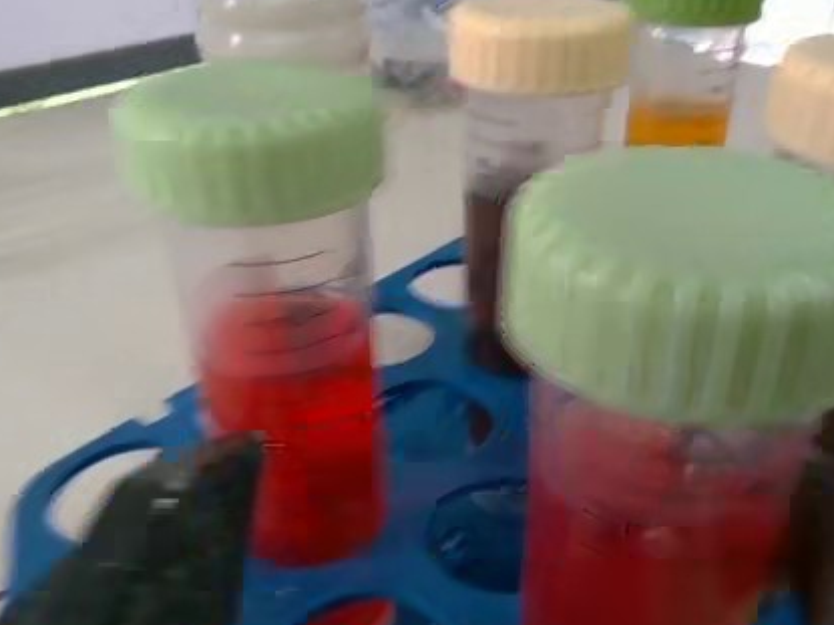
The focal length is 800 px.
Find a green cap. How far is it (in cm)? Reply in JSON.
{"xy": [228, 141], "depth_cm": 10.0}
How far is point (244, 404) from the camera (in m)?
0.120
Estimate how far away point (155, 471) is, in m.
0.079
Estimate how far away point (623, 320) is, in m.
0.066
